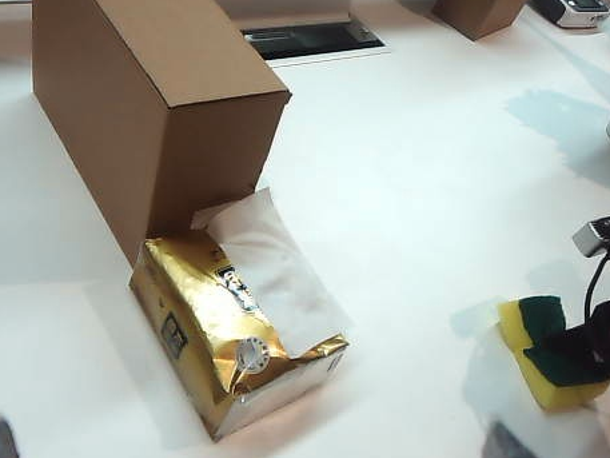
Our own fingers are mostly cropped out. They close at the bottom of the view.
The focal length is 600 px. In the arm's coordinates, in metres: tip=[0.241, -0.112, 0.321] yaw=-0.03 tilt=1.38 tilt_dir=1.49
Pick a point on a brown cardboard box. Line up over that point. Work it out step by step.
Brown cardboard box: pixel (163, 104)
Spot straight below the gripper: below the picture
Gap right in the picture ≈ -0.050 m
Gap up in the picture ≈ 0.264 m
Picture right, in the arm's axes = (cos(yaw), sin(yaw)) = (cos(-0.03), sin(-0.03)) = (1.000, -0.030)
Picture up, in the arm's axes = (-sin(yaw), cos(yaw)) = (0.030, 1.000)
Move = gap right × picture right + gap up × picture up = -0.050 × (1.000, -0.030) + 0.264 × (0.030, 1.000) = (-0.042, 0.266) m
New position = tip + move = (0.241, -0.112) + (-0.042, 0.266) = (0.199, 0.154) m
Distance to move = √((-0.042)² + 0.266²) = 0.269 m
Lined up to begin with (within 0.02 m)? 0.269 ≥ 0.02, so no
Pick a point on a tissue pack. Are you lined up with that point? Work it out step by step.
Tissue pack: pixel (236, 371)
Spot straight below the gripper: below the picture
Gap right in the picture ≈ 0.028 m
Gap up in the picture ≈ 0.174 m
Picture right, in the arm's axes = (cos(yaw), sin(yaw)) = (cos(-0.03), sin(-0.03)) = (1.000, -0.030)
Picture up, in the arm's axes = (-sin(yaw), cos(yaw)) = (0.030, 1.000)
Move = gap right × picture right + gap up × picture up = 0.028 × (1.000, -0.030) + 0.174 × (0.030, 1.000) = (0.033, 0.173) m
New position = tip + move = (0.241, -0.112) + (0.033, 0.173) = (0.274, 0.061) m
Distance to move = √(0.033² + 0.173²) = 0.176 m
Lined up (within 0.02 m)? 0.176 ≥ 0.02, so no
